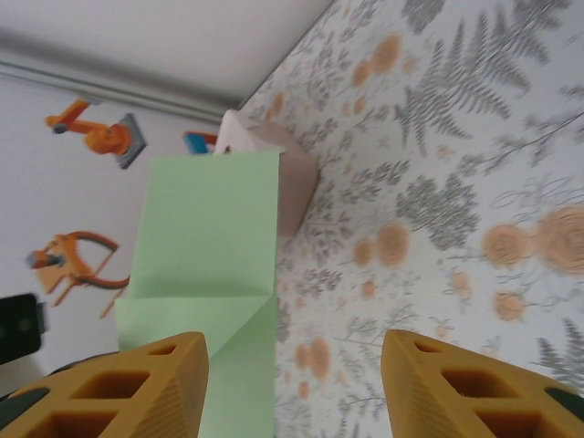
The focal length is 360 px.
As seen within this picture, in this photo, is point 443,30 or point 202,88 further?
point 202,88

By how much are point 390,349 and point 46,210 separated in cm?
76.5

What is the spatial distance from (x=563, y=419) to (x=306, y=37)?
56.3 cm

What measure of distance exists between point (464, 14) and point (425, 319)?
0.809 ft

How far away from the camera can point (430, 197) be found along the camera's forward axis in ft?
0.975

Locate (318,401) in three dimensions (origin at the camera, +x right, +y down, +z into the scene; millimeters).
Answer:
(30, 210, 409)

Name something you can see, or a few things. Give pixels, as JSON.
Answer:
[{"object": "creased paper", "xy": [205, 228]}]

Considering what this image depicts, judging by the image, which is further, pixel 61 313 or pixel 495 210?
pixel 61 313

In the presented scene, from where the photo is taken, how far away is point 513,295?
0.229 meters

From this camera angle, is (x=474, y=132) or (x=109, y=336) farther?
(x=109, y=336)

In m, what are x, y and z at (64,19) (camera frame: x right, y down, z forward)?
(-0.374, -0.325, 0.583)

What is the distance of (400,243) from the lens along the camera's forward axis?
1.059ft

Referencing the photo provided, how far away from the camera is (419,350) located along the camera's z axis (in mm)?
79

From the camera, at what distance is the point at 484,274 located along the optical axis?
0.248m

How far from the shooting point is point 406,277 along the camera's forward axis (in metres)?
0.312

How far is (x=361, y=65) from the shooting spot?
40.1cm

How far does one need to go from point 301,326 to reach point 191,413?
1.281ft

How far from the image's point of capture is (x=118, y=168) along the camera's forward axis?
74.6cm
